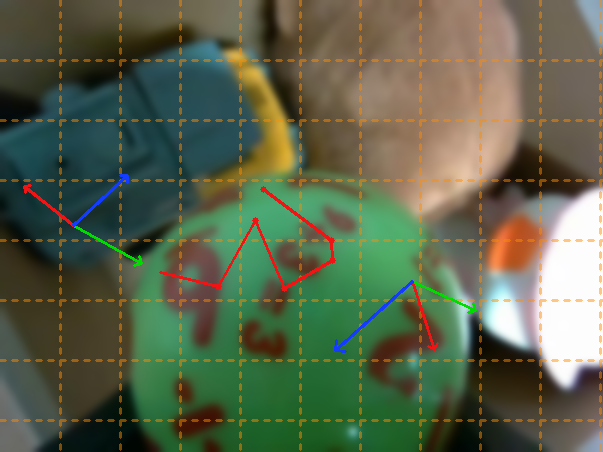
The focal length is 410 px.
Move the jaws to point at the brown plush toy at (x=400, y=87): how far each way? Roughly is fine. Right 3 cm / up 6 cm
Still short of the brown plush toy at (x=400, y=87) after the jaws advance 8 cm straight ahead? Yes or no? No
